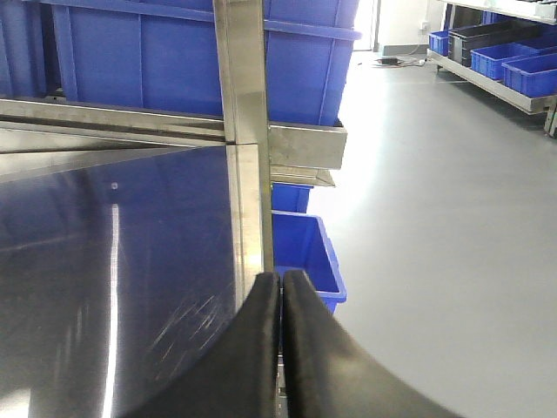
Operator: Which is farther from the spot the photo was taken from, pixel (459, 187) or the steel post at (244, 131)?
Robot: Pixel (459, 187).
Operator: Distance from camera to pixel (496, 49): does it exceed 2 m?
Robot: Yes.
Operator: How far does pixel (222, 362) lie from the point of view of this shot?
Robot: Roughly 0.07 m.
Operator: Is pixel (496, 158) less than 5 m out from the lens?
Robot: Yes.
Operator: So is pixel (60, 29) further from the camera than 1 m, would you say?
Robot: No.
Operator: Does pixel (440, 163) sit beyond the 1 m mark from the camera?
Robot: Yes.
